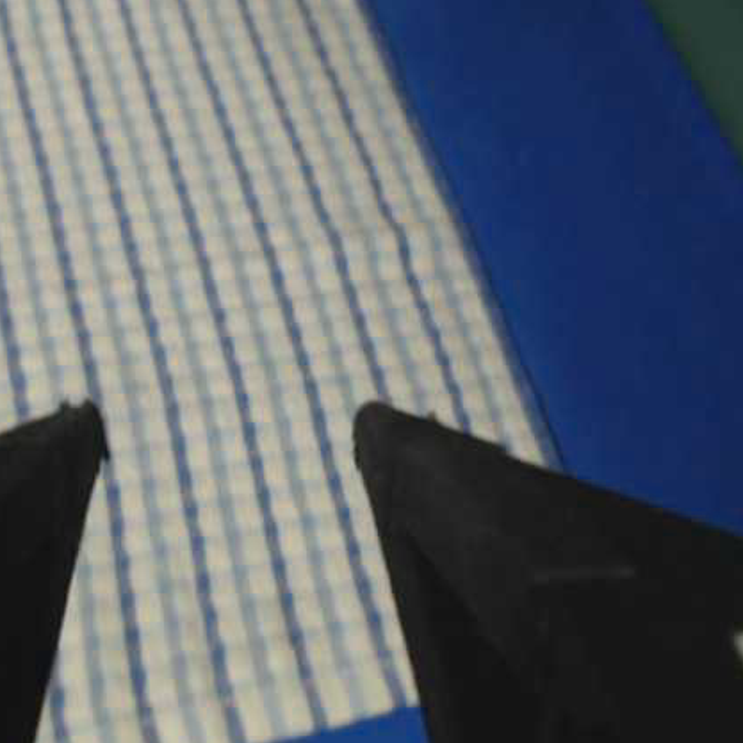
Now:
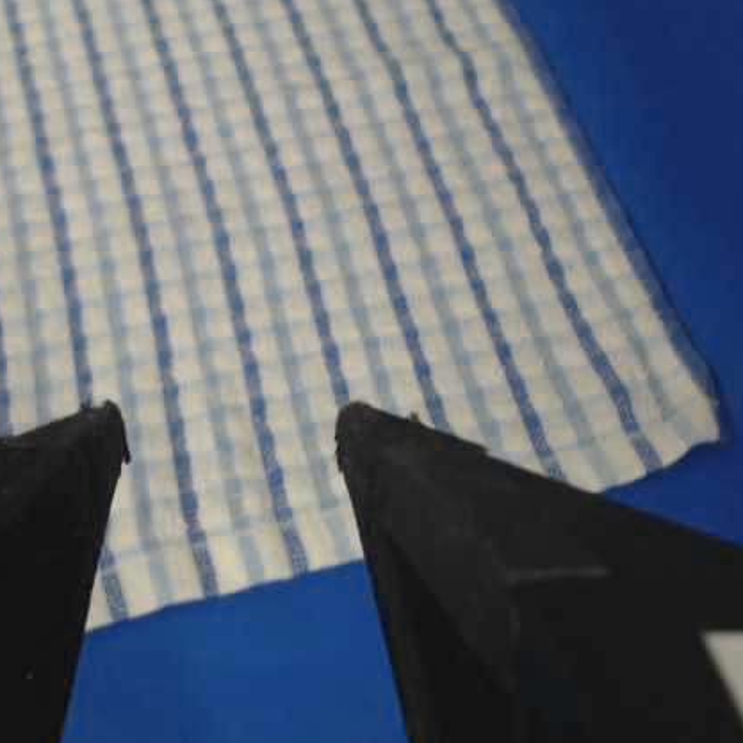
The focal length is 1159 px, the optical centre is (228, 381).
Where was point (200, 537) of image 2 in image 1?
[148, 711]
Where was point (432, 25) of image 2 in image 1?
[371, 195]
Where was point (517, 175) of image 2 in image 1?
[443, 357]
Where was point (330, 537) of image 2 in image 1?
[266, 712]
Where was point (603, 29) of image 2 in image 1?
[525, 209]
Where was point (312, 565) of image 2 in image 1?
[250, 740]
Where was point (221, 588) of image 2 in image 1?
out of view
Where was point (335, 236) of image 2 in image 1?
[277, 409]
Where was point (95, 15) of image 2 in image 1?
[54, 161]
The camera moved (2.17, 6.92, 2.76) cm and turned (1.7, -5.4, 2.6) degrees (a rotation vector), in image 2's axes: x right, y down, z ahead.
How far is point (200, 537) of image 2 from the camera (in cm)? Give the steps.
Match in image 1: (148, 711)
Lens distortion: small
With the camera's turn undone = (148, 711) rotated by (-1.7, 5.4, -2.6) degrees = (273, 749)
Parallax in y = 749 - 537 = 212 px
Pixels from centre = 749 - 381 = 368 px
Depth = (focal length · move down - pixels from centre · move ahead) / parallax = (1159 · 6.92 - 368 · 2.76) / 212 = (8020.28 - 1015.68) / 212 = 7004.6 / 212 = 33.0 cm
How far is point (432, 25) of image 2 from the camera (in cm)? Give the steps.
Match in image 1: (371, 195)
Lens distortion: small
With the camera's turn undone = (371, 195) rotated by (-1.7, 5.4, -2.6) degrees = (475, 219)
Parallax in y = 219 - 25 = 194 px
Pixels from centre = 219 - 381 = -162 px
Depth = (focal length · move down - pixels from centre · move ahead) / parallax = (1159 · 6.92 - (-162) · 2.76) / 194 = (8020.28 - (-447.12)) / 194 = 8467.4 / 194 = 43.6 cm
